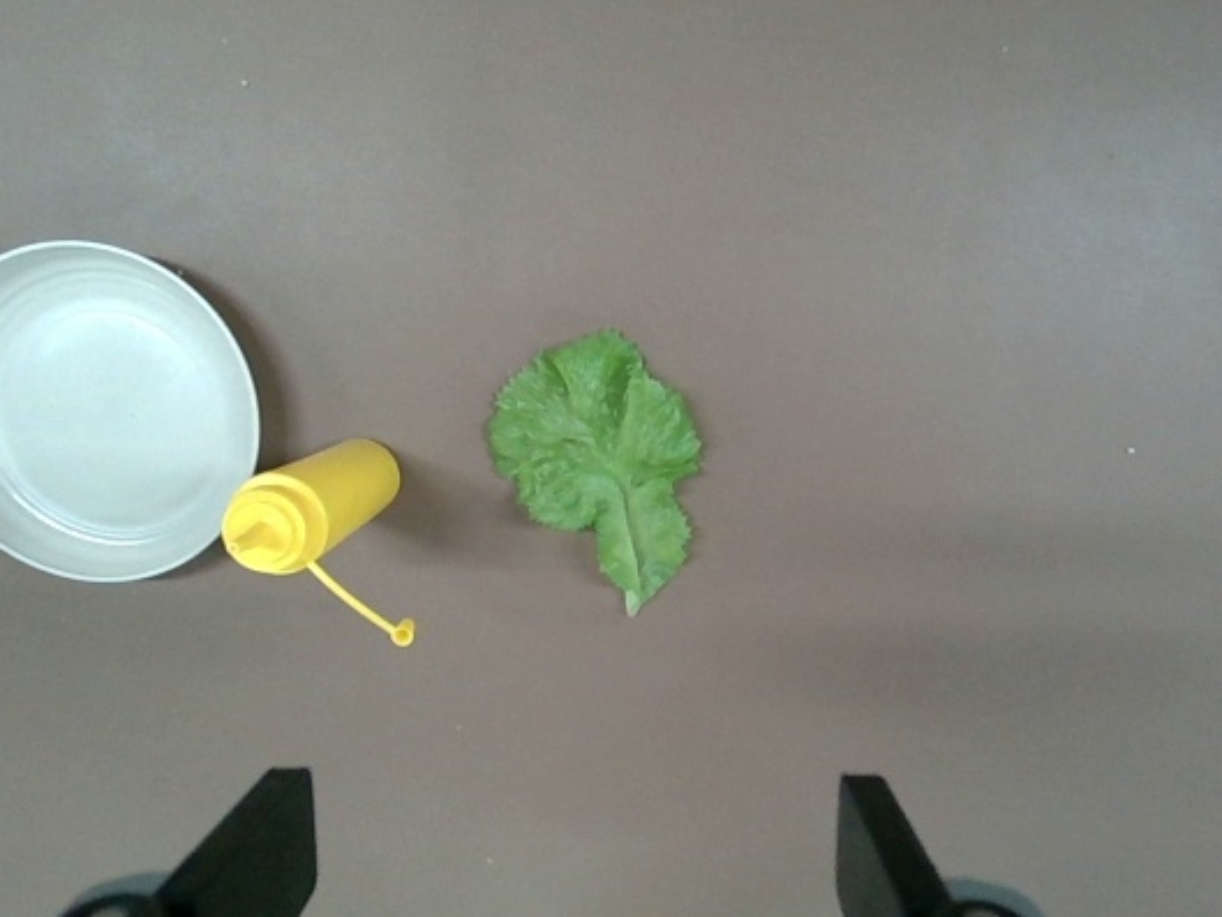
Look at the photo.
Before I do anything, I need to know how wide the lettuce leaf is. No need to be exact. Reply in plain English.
Edge to edge, the lettuce leaf spans 14 cm.
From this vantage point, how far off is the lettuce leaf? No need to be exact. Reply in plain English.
From the lens, the lettuce leaf is about 53 cm away.
